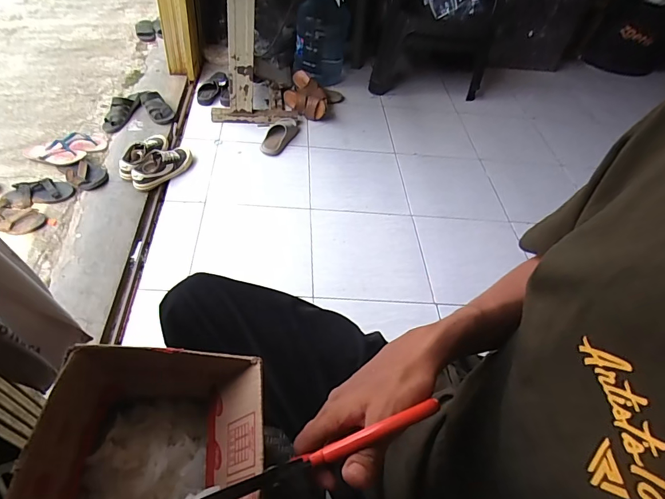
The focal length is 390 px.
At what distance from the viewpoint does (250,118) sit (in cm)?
170.5

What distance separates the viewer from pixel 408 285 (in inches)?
52.05

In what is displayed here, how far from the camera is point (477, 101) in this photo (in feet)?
6.933

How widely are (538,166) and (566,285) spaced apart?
6.022 feet

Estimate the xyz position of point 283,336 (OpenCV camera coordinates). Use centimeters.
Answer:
(-6.9, 11.8, 53.3)

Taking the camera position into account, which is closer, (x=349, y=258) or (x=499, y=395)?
(x=499, y=395)

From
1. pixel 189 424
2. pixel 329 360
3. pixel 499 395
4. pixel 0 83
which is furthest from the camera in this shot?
pixel 0 83

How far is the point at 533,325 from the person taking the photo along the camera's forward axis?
11.30 inches

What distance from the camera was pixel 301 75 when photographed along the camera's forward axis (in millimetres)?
1885

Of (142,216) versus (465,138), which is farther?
(465,138)

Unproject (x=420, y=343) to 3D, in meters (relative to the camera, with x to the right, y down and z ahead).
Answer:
(0.069, 0.074, 0.322)

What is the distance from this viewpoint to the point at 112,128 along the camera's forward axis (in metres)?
1.550

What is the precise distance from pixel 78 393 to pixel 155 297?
34.85 inches

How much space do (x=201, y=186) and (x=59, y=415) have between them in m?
1.259

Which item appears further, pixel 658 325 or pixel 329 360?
pixel 329 360

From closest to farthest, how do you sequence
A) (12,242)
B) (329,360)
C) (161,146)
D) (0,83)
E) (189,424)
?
(189,424) → (329,360) → (12,242) → (161,146) → (0,83)

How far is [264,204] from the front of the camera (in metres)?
1.436

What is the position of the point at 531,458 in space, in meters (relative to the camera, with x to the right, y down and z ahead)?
(0.124, 0.131, 0.262)

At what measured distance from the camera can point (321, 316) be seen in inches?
22.45

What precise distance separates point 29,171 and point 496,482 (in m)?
1.712

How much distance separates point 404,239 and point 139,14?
2.153 metres

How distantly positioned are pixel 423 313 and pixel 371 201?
1.616ft

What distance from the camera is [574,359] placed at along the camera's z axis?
0.789 ft
